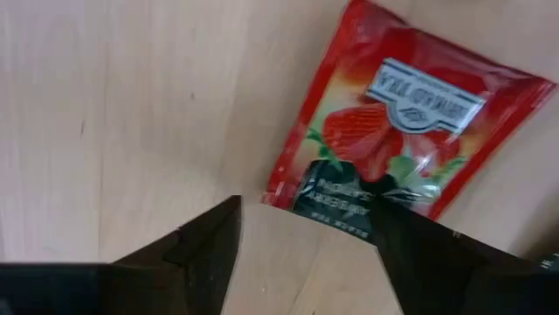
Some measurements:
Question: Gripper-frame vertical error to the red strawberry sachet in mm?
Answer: up 41 millimeters

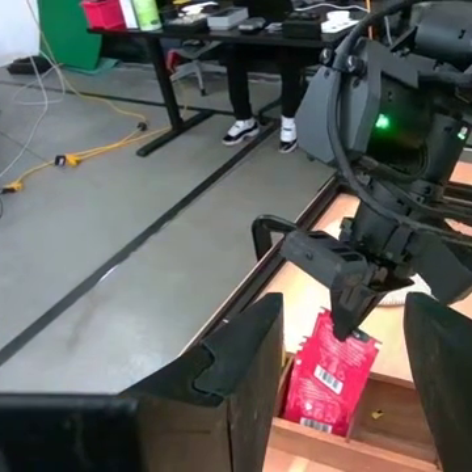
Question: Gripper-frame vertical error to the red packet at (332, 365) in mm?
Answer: down 186 millimeters

